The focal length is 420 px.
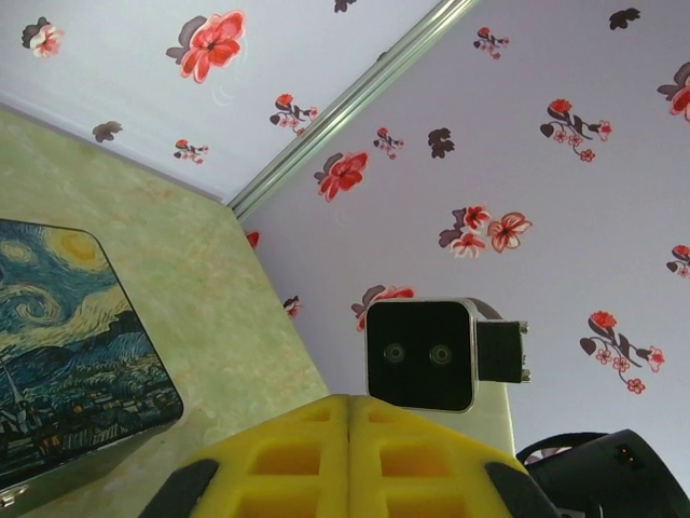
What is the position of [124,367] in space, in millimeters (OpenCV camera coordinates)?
(-153, 75, 292)

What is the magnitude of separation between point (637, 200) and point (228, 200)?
28.34 inches

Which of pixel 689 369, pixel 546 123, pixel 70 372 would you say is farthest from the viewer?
pixel 546 123

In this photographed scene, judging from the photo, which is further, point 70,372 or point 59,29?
point 59,29

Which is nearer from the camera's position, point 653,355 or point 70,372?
point 70,372

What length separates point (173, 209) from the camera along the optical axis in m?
0.67

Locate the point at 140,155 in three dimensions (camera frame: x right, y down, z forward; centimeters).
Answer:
(-33.1, -16.6, 68.1)

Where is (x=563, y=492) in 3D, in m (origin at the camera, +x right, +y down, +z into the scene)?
(0.100, 0.107, 0.193)

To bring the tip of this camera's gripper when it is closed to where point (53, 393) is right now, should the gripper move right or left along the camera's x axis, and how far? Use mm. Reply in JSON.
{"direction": "left", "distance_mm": 169}

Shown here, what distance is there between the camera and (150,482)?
34.6 centimetres

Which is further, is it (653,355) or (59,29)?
(653,355)

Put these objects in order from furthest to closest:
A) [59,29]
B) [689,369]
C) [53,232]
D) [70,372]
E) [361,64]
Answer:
[361,64]
[689,369]
[59,29]
[53,232]
[70,372]

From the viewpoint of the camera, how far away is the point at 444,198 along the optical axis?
0.73 meters

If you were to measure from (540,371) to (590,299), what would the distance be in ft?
0.42

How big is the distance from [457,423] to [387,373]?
0.03 meters

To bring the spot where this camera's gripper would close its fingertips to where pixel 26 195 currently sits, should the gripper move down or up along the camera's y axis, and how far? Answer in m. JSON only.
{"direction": "up", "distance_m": 0.096}

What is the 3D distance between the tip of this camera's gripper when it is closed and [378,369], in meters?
0.07

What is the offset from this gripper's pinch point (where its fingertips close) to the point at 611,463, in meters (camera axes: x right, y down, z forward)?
(0.123, 0.065, 0.099)

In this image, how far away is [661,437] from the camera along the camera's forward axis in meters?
0.55

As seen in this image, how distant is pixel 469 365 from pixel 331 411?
8.6cm

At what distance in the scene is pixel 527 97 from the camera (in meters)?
0.70

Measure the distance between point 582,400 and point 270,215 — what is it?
0.64 meters

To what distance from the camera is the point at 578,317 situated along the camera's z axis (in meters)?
0.62

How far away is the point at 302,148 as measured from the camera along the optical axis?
2.783 ft

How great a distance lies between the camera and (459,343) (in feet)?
0.50

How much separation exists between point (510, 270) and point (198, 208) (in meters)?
0.54

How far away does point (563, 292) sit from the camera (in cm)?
63.3
